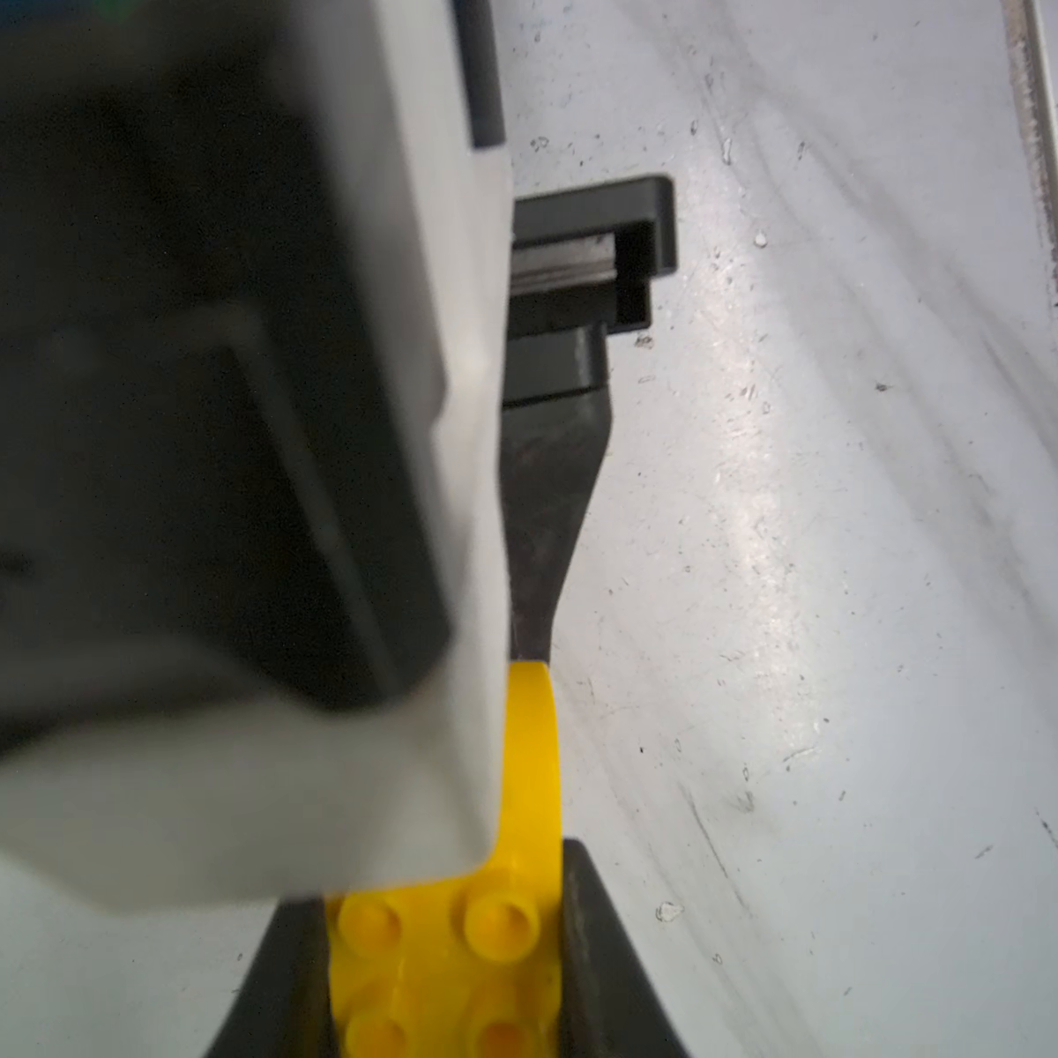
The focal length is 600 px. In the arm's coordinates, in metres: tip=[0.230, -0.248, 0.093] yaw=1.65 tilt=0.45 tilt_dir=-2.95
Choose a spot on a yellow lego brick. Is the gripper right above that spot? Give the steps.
Yellow lego brick: pixel (444, 953)
Going straight down, the gripper lands at: (460, 869)
Offset right in the image: about -0.001 m
Offset up in the image: about 0.003 m
Image right, in the arm's axes = (cos(yaw), sin(yaw)) = (cos(1.65), sin(1.65)) = (-0.079, 0.997)
Image up, in the arm's axes = (-sin(yaw), cos(yaw)) = (-0.997, -0.079)
Move = offset right * image right + offset up * image up = -0.001 * (-0.079, 0.997) + 0.003 * (-0.997, -0.079) = (-0.003, -0.001) m
New position = tip + move = (0.230, -0.248) + (-0.003, -0.001) = (0.227, -0.249) m
Distance to move = sqrt((-0.003)^2 + (-0.001)^2) = 0.003 m
Lined up (within 0.02 m)? 0.003 < 0.02, so yes
